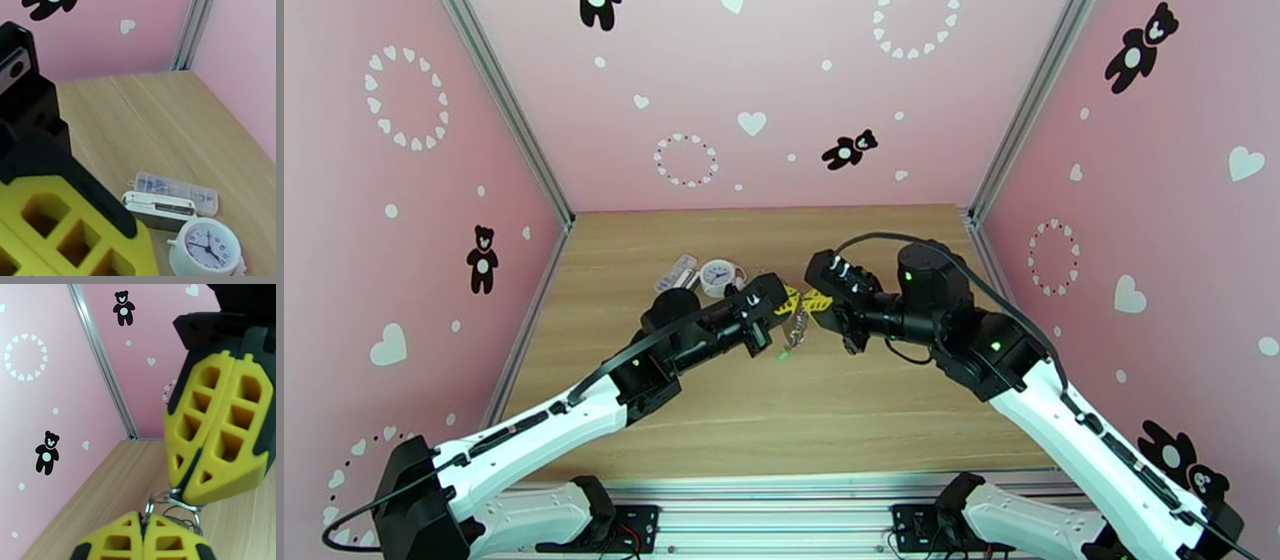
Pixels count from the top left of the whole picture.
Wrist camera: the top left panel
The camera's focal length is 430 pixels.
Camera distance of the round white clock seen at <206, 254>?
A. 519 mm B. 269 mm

A

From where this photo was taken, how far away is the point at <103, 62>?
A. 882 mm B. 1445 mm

A

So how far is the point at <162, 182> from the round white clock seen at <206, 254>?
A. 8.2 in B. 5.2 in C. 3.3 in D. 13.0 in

B

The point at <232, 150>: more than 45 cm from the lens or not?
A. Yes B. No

A

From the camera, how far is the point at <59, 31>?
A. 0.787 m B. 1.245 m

A

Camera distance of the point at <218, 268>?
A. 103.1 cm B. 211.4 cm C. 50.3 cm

C

